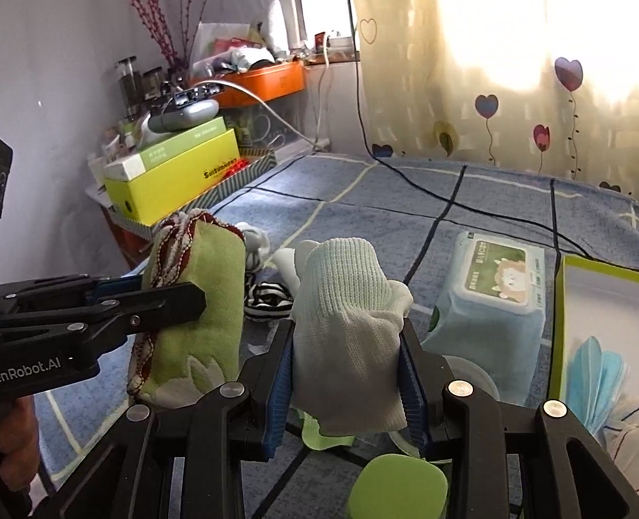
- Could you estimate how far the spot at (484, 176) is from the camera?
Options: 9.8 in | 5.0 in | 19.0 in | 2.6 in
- 19.0 in
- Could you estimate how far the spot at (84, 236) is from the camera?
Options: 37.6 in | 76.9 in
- 37.6 in
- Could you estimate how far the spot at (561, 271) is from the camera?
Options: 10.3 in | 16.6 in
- 10.3 in
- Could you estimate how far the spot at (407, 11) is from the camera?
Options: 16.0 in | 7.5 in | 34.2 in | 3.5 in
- 16.0 in
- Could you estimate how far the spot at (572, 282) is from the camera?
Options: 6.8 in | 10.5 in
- 10.5 in
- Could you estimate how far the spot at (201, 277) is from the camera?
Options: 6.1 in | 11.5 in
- 6.1 in
